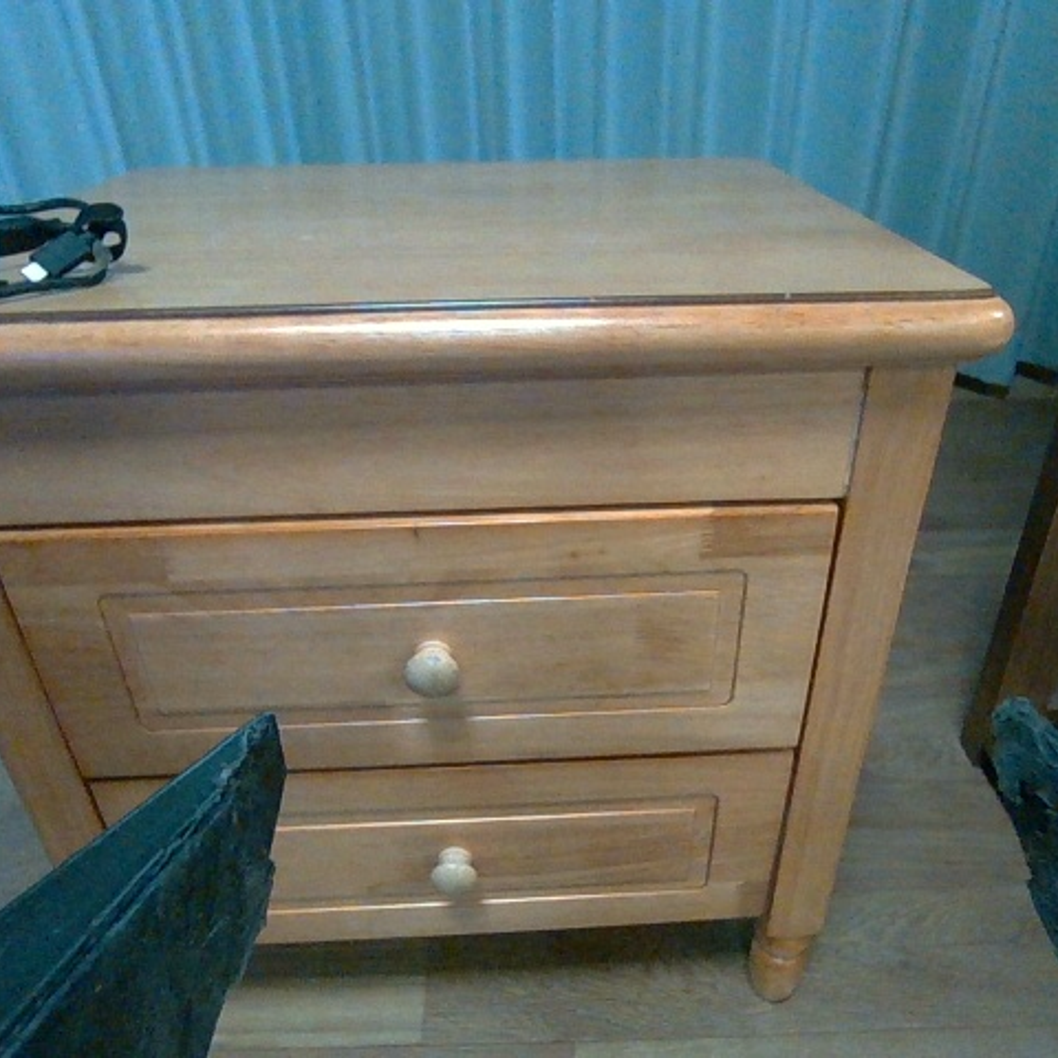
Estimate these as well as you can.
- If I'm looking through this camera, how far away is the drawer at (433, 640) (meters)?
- 0.411 meters
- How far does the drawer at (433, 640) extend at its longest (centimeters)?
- 37.0 centimeters
